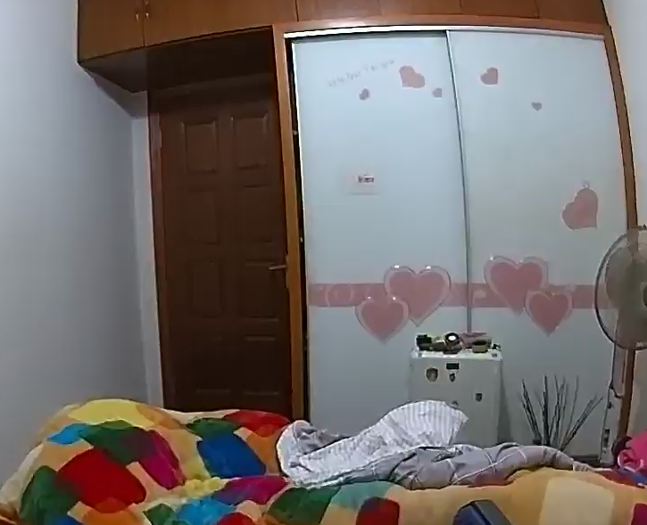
Q1. How far does the surface at (535, 424) sit from the surface at (571, 291)? In feet, please.
A1. 2.0 feet

Q2. Give me the range from the camera to the surface at (543, 365). In feet, please.
A2. 7.4 feet

Q3. Is the separation between the surface at (535, 424) and the camera under 4 feet? Reply YES or NO.
A3. NO

